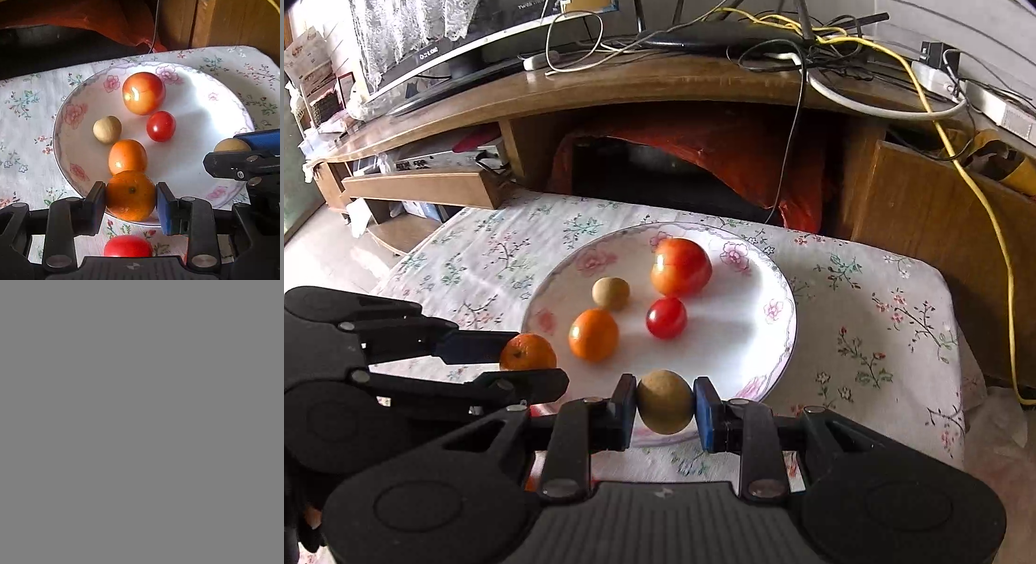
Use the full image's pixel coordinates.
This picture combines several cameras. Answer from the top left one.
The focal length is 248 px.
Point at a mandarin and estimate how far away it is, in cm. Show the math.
Location: (130, 196)
Edge pixels: (130, 221), (132, 170)
Apparent size = sqrt((132 - 130)^2 + (221 - 170)^2) = 51 px
True size: about 2.9 cm
Distance = focal length * true size / apparent size = 248 * 2.9 / 51 = 14.1 cm
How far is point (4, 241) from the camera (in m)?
0.065
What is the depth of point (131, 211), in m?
0.132
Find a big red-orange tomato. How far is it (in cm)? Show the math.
Location: (143, 93)
Edge pixels: (122, 93), (165, 93)
Apparent size = 165 - 122 = 43 px
True size: about 4.1 cm
Distance = focal length * true size / apparent size = 248 * 4.1 / 43 = 23.6 cm
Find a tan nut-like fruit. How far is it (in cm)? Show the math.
Location: (107, 129)
Edge pixels: (95, 137), (121, 124)
Apparent size = sqrt((121 - 95)^2 + (137 - 124)^2) = 29 px
True size: about 2.6 cm
Distance = focal length * true size / apparent size = 248 * 2.6 / 29 = 22.2 cm
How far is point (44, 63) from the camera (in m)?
0.357
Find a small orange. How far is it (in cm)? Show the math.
Location: (128, 156)
Edge pixels: (108, 159), (146, 154)
Apparent size = sqrt((146 - 108)^2 + (159 - 154)^2) = 38 px
True size: about 3.0 cm
Distance = focal length * true size / apparent size = 248 * 3.0 / 38 = 19.6 cm
